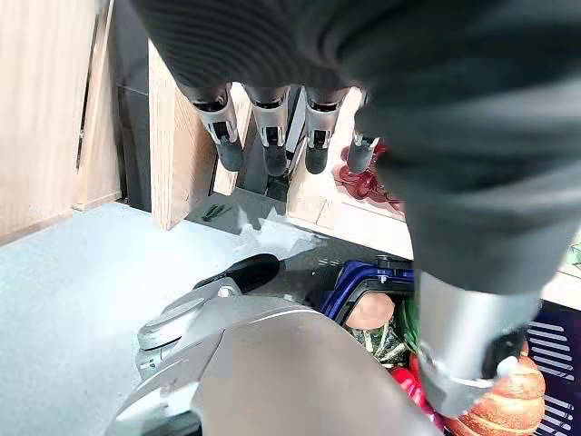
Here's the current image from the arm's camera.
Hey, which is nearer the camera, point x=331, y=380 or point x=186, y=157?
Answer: point x=331, y=380
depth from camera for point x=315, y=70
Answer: 7.5cm
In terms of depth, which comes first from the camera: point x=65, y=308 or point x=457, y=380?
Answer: point x=457, y=380
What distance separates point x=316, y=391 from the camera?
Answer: 10.0cm
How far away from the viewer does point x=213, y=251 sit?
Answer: 69.2cm
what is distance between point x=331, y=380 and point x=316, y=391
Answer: 0.7cm
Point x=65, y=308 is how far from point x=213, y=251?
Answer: 33.1cm
